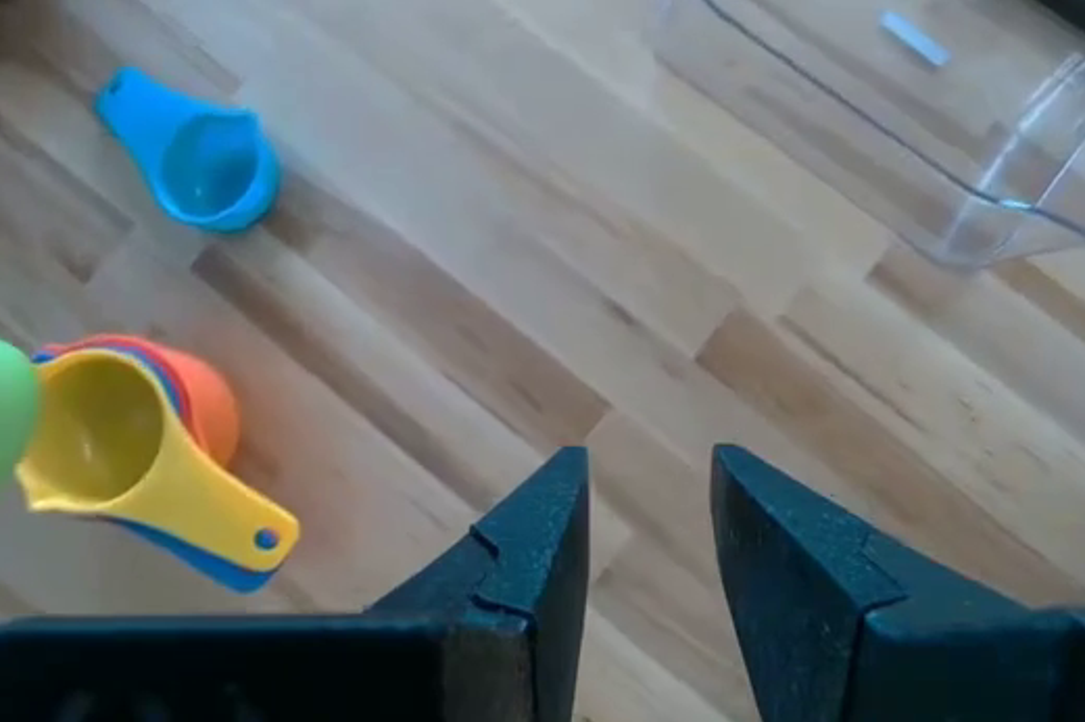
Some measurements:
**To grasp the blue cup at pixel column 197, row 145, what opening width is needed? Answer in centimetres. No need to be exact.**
6

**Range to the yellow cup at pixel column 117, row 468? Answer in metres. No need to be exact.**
0.33

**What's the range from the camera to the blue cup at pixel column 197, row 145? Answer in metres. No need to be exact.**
0.36

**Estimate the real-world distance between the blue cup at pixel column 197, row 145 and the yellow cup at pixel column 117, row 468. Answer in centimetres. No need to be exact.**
17

